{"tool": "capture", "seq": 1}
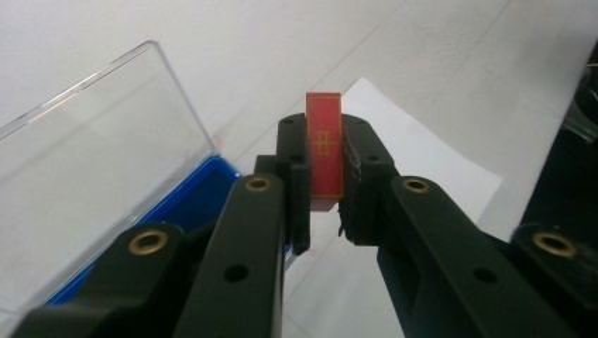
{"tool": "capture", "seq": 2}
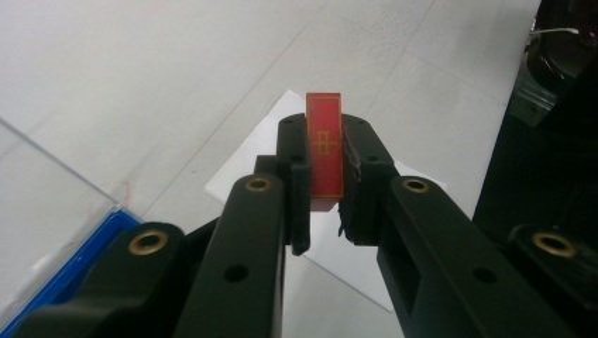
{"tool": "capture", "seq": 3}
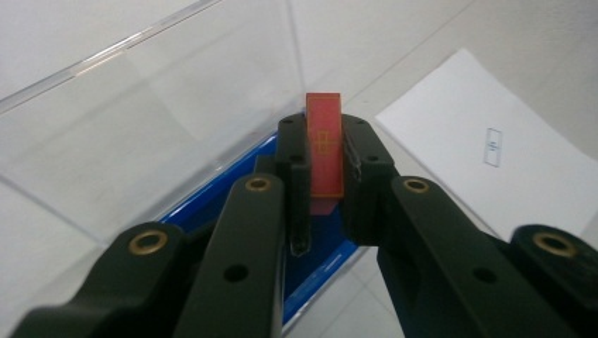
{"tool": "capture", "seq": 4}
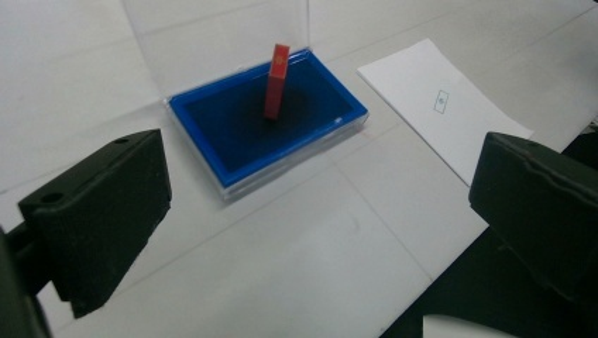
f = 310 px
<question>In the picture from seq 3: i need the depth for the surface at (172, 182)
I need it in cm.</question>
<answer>18.4 cm, roughly.</answer>
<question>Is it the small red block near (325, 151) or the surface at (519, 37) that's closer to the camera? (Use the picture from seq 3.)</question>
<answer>It's the small red block near (325, 151).</answer>
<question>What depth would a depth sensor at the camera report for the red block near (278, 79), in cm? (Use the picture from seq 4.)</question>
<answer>I'd estimate 19.5 cm.</answer>
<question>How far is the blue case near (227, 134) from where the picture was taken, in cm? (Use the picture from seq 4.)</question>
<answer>21.7 cm or so.</answer>
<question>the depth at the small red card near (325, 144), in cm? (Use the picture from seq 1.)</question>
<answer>It's about 10.4 cm away.</answer>
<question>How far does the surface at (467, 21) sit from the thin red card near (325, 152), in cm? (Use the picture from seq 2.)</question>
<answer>My estimate is 31.7 cm.</answer>
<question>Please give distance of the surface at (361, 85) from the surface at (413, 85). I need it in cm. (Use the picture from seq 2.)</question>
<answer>Approximately 5.0 cm.</answer>
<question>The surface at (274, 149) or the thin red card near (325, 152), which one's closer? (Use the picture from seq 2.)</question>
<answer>The thin red card near (325, 152) is closer to the camera.</answer>
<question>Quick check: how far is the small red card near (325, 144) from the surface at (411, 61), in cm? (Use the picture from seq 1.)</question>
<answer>I get 24.2 cm.</answer>
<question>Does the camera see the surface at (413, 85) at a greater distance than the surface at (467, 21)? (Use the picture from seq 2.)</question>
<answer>no</answer>
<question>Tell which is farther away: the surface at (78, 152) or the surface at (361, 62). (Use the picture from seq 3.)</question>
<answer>The surface at (361, 62) lies farther out.</answer>
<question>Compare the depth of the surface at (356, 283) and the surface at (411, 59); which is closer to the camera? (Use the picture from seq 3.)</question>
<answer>The surface at (356, 283), by the look of it.</answer>
